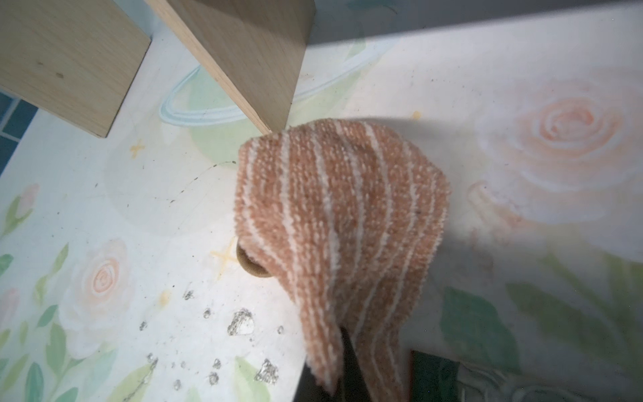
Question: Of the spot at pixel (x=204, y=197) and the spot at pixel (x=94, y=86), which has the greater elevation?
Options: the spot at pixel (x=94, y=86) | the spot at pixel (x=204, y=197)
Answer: the spot at pixel (x=94, y=86)

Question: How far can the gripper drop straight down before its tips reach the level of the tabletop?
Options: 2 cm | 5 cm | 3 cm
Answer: 5 cm

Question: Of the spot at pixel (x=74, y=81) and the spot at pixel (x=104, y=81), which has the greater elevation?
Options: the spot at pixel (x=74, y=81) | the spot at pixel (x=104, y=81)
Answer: the spot at pixel (x=74, y=81)

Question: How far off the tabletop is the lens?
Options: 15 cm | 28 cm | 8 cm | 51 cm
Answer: 15 cm

